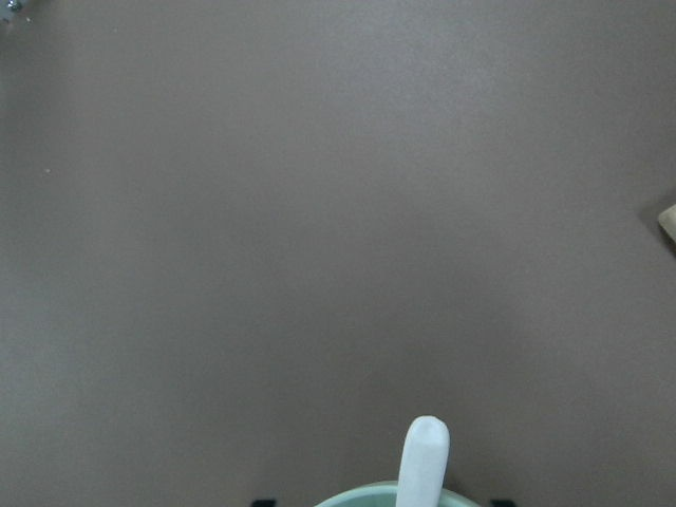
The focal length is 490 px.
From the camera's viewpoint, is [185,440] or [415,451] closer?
[415,451]

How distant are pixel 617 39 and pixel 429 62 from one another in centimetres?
9.7

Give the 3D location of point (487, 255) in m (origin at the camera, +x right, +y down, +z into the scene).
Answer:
(0.078, 0.002, 0.258)

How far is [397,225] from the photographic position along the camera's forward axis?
274 mm

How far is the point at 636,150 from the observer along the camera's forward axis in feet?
0.797

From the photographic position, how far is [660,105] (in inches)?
9.55

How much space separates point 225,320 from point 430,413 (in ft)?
0.432

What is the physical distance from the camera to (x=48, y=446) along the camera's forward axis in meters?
0.325

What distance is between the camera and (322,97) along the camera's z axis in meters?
0.297

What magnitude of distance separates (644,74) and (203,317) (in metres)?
0.278

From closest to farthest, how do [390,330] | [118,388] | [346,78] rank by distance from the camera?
[390,330] → [346,78] → [118,388]

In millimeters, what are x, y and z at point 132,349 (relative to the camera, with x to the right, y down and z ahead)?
(-133, 63, 315)

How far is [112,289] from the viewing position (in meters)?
0.325

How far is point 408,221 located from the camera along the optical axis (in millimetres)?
273

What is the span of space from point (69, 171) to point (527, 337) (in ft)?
1.054

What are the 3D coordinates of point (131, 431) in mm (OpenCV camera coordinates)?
(-131, 113, 307)

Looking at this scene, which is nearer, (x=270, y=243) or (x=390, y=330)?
(x=390, y=330)

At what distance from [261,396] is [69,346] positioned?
145 mm

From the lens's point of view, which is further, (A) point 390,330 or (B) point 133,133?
(B) point 133,133

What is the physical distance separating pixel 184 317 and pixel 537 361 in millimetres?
206

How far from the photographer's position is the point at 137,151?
332 mm

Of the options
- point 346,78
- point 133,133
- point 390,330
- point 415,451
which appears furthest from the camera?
point 133,133

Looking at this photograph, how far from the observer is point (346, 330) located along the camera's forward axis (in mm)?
275
